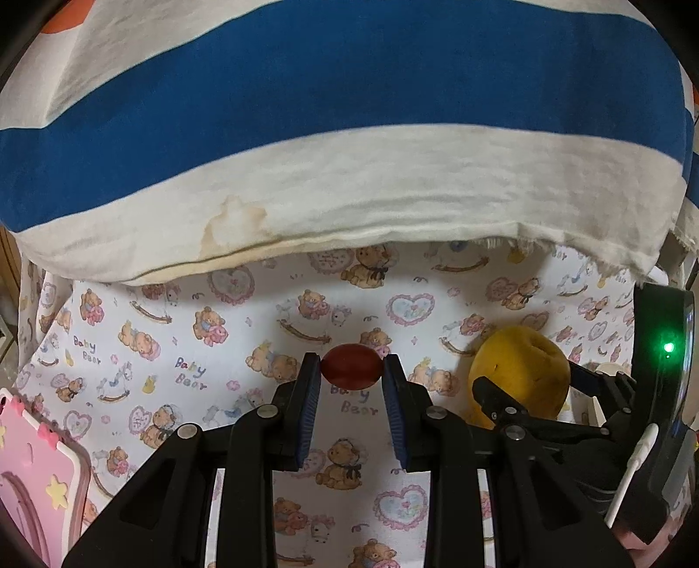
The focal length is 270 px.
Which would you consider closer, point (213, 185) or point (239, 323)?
point (213, 185)

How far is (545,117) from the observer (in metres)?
0.064

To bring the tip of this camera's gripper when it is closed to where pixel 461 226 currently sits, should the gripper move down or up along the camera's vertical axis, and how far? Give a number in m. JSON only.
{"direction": "up", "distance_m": 0.060}

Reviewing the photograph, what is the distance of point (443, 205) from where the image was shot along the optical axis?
9.1cm

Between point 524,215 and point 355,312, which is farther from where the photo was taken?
point 355,312

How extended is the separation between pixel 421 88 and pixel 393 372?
0.108m

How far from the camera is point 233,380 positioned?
0.615ft

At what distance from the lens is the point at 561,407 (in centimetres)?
13.5

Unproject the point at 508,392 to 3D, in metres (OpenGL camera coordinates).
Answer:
(0.108, -0.068, -0.149)

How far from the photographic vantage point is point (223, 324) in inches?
7.59

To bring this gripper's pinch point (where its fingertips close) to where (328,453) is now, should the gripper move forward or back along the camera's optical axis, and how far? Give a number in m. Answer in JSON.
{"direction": "forward", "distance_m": 0.024}

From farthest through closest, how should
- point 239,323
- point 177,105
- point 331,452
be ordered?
1. point 239,323
2. point 331,452
3. point 177,105

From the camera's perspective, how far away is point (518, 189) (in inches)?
3.24

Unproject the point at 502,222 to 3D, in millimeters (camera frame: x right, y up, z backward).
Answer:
(60, 27, -90)

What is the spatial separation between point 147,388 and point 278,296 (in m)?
0.140

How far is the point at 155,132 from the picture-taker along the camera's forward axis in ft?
0.241

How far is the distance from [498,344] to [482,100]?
0.163m

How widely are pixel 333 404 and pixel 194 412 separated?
10.6 centimetres

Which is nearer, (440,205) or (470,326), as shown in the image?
(440,205)

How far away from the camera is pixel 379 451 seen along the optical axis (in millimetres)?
160

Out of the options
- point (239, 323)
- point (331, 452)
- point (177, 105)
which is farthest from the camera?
point (239, 323)

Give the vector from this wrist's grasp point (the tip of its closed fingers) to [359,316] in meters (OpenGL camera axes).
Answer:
(0.009, 0.016, -0.068)

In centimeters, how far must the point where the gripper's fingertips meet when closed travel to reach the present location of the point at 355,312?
6.9

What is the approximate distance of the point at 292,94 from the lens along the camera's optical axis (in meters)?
0.073

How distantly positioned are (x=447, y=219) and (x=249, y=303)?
149 mm

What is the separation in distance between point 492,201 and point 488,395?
12.0cm

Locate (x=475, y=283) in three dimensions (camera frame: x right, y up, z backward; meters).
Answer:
(0.093, 0.006, -0.181)
